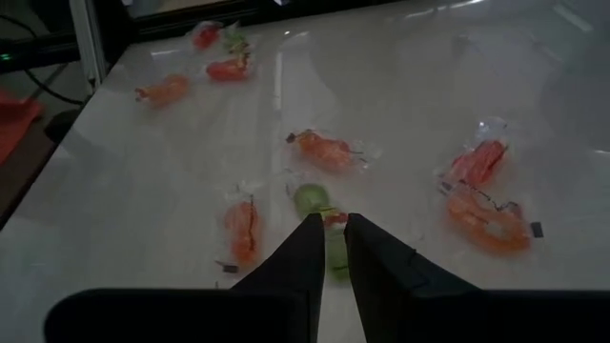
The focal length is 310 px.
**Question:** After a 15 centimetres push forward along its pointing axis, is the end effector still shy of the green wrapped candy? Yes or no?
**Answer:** No.

